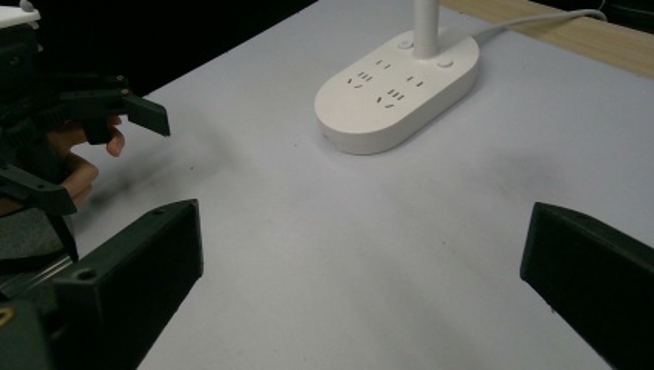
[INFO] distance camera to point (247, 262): 27.3cm.
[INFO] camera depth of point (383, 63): 34.0cm.
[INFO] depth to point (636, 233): 22.1cm.
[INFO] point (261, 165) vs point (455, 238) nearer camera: Point (455, 238).
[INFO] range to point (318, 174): 31.2cm.
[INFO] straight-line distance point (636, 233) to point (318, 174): 23.5cm.
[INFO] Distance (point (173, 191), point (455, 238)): 27.0cm.
